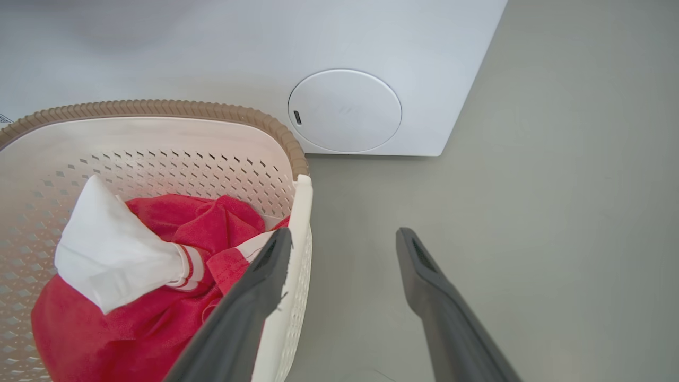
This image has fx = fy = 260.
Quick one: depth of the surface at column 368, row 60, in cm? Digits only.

22.9

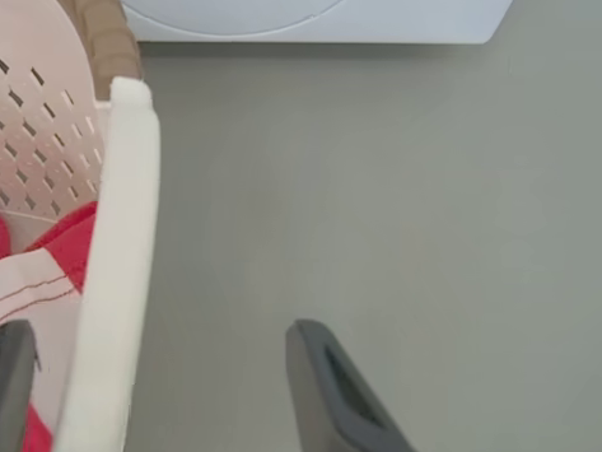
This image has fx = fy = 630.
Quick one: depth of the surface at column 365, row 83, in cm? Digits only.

31.4

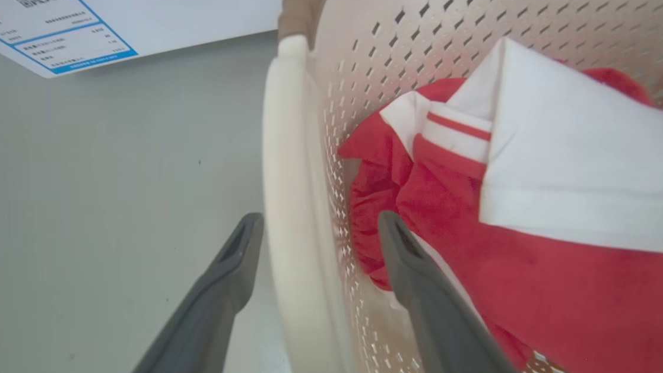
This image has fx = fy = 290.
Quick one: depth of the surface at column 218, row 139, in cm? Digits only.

23.8

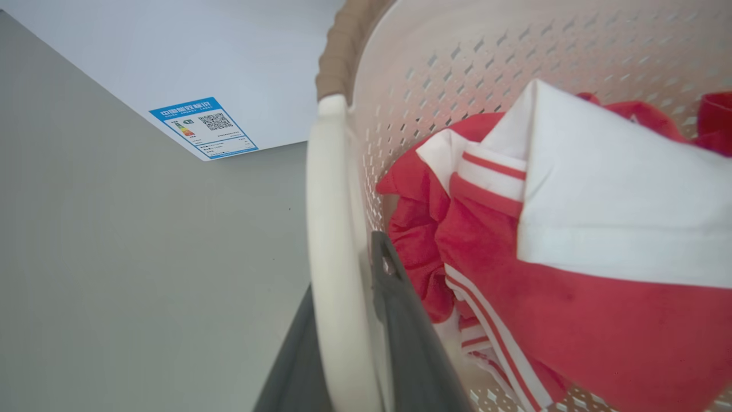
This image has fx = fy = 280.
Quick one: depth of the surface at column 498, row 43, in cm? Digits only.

15.4

